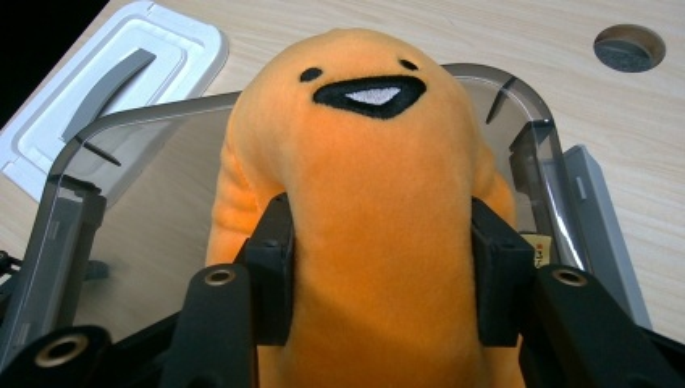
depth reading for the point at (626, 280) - 12.9 centimetres
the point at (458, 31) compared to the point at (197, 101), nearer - the point at (197, 101)
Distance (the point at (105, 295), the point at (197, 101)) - 21.5 centimetres
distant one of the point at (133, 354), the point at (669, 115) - the point at (669, 115)
